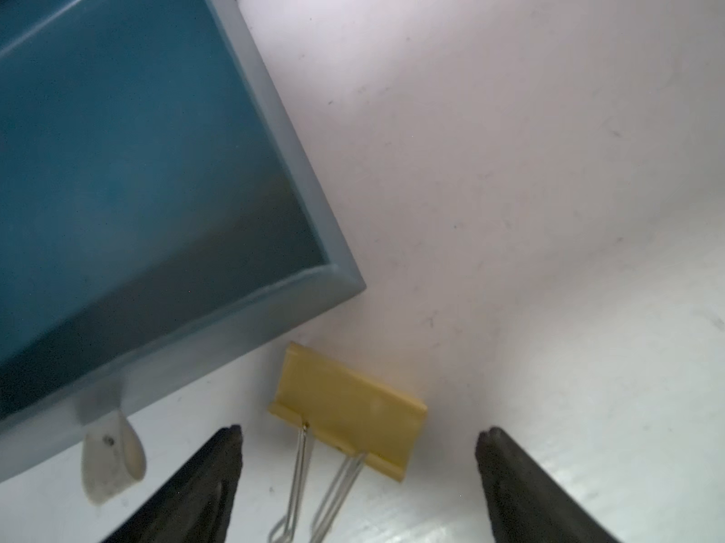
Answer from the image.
- sensor-to-surface at x=433, y=442 distance: 113 mm
- sensor-to-surface at x=525, y=278 distance: 114 mm
- sensor-to-surface at x=312, y=60 distance: 139 mm
- sensor-to-surface at x=42, y=188 distance: 150 mm
- sensor-to-surface at x=477, y=102 distance: 124 mm
- sensor-to-surface at x=79, y=246 distance: 144 mm
- Distance (the surface at x=42, y=188, the surface at x=570, y=408): 251 mm
- the surface at x=570, y=408 distance to camera: 107 mm
